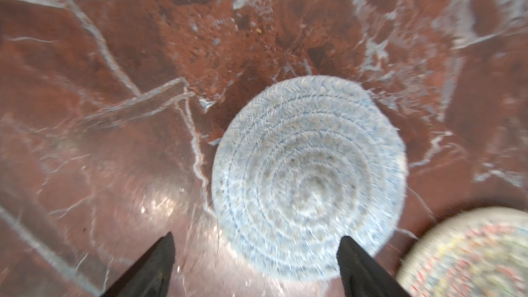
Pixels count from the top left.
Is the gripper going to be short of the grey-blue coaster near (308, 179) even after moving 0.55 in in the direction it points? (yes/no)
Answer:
yes
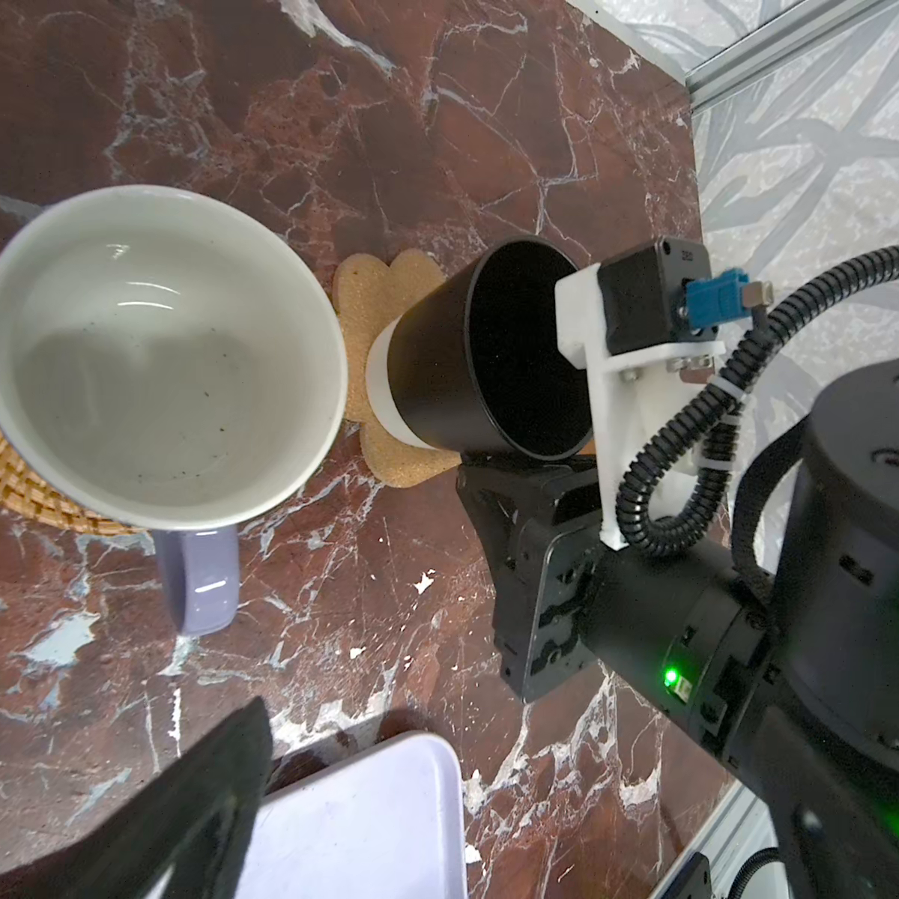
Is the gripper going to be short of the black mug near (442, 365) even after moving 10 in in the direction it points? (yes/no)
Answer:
no
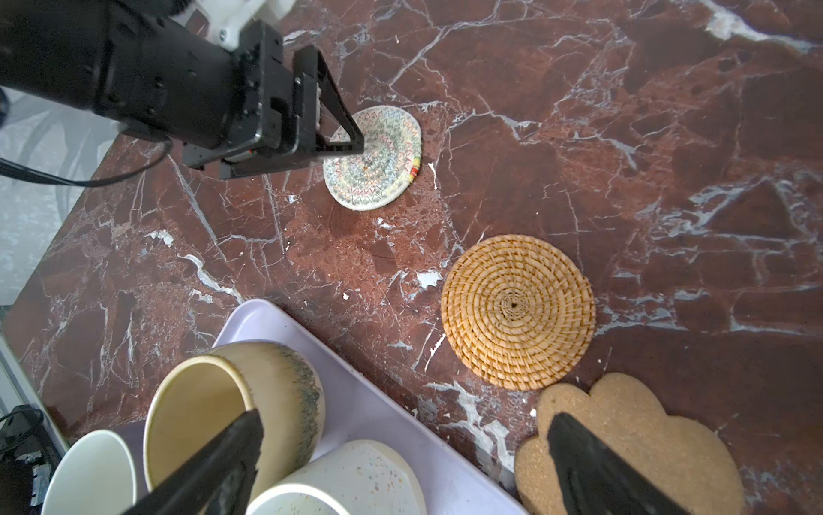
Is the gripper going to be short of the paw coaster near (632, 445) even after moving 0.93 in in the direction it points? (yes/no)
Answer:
yes
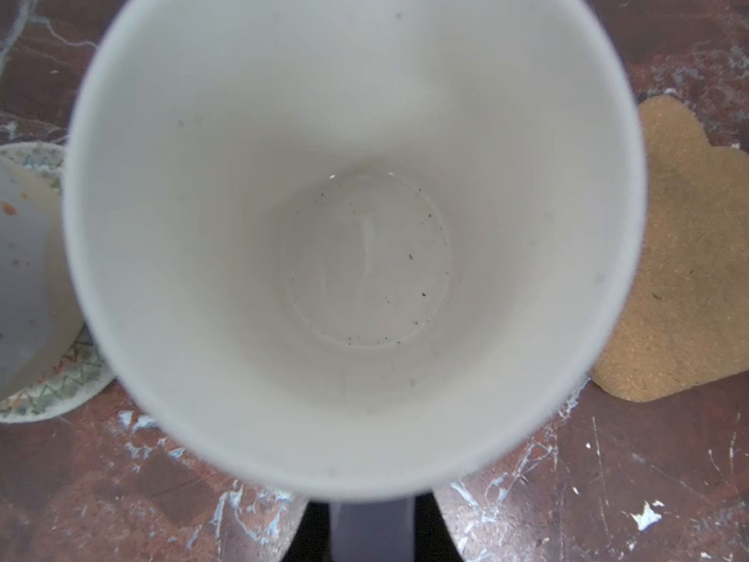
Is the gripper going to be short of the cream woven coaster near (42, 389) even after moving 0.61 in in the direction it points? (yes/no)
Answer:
yes
